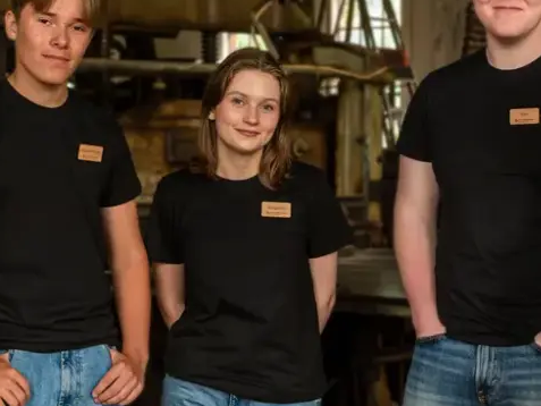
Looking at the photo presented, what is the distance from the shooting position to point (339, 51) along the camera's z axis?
7.14m

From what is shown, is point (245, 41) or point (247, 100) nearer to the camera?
point (247, 100)

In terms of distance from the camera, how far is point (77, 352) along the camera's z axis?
97.5 inches

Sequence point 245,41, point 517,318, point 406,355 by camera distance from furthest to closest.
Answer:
point 245,41
point 406,355
point 517,318

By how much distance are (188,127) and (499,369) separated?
456 centimetres

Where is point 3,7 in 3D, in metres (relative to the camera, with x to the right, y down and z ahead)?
(-1.19, -0.87, 6.60)

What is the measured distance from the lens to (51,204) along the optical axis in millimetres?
2474

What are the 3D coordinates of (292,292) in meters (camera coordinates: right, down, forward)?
(0.04, 0.16, 2.62)

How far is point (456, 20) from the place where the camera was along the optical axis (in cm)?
1217

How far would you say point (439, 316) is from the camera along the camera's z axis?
2450 millimetres

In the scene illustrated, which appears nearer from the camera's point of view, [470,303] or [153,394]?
[470,303]

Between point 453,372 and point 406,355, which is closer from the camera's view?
point 453,372

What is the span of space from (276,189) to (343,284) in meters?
1.83

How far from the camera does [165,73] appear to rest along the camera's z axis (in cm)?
717

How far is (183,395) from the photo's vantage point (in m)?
2.58

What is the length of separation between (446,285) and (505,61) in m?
0.38

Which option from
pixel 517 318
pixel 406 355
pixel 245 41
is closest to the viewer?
pixel 517 318

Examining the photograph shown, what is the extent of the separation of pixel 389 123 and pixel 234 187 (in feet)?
25.0

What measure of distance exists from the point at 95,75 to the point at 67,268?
15.9 ft

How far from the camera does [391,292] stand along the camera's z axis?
431 cm

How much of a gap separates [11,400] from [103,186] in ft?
1.36

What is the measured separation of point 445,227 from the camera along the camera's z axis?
2443mm

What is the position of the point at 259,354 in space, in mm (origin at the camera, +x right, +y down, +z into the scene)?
(-20, 262, 2565)
